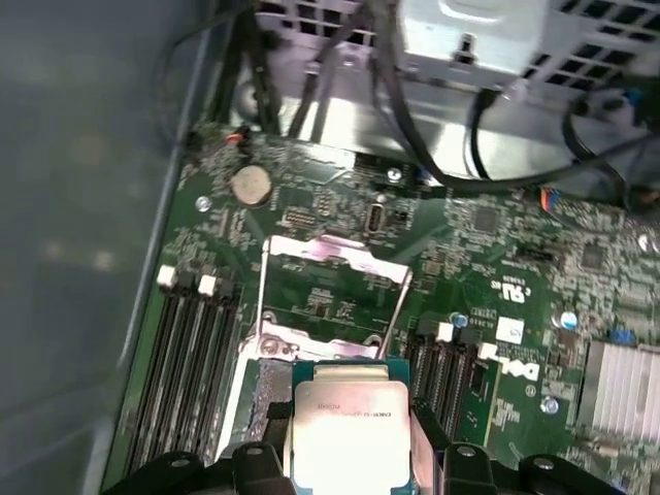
The straight-line distance between point (179, 32) and the cpu cover at (354, 256) is 134 mm.
In camera coordinates, the cpu cover at (354, 256) has a depth of 211 mm.
In camera coordinates, point (179, 32) has a depth of 187 mm.
The range from the camera to point (319, 162) is 216 mm.
Looking through the camera, point (305, 85) is about 236 mm away.
The z-distance from the camera to point (238, 416) is 203 mm.
